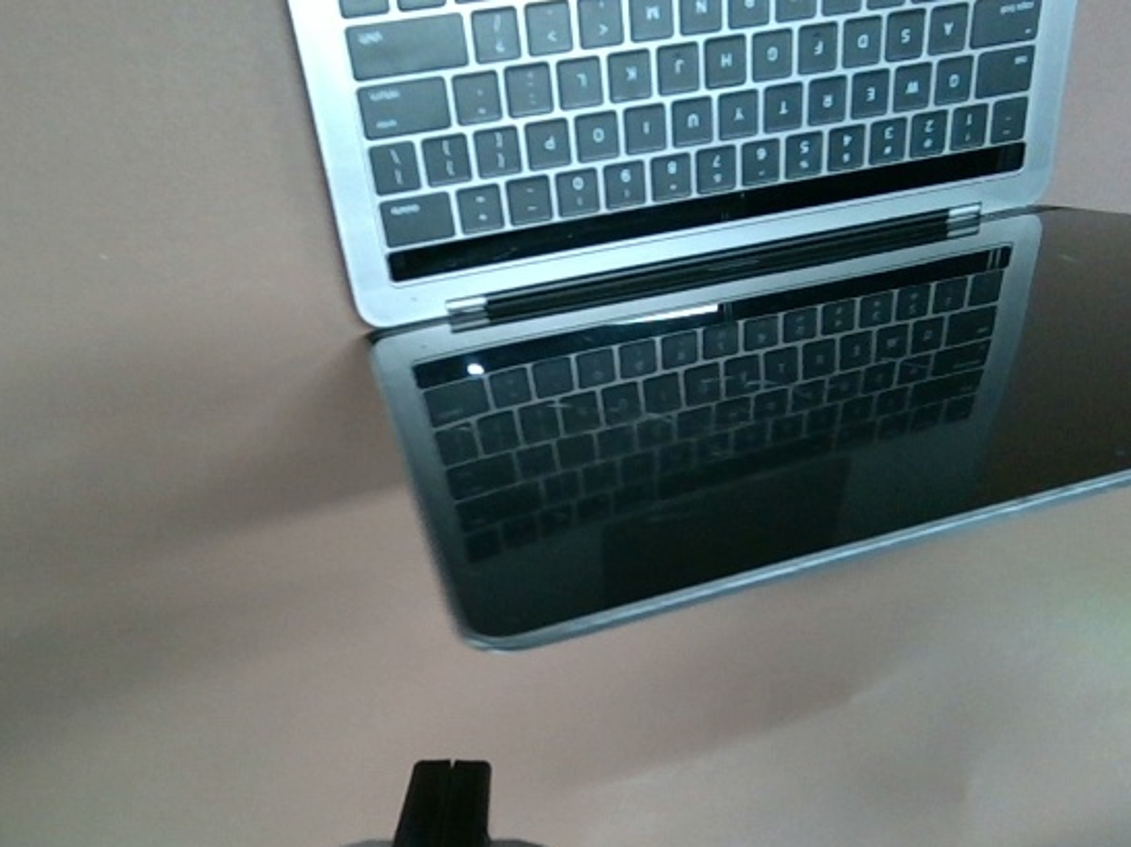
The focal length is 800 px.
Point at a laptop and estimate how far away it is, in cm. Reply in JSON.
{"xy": [608, 205], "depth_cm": 30.5}
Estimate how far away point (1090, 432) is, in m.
0.164
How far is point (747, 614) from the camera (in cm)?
41.1
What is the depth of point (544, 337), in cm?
27.7
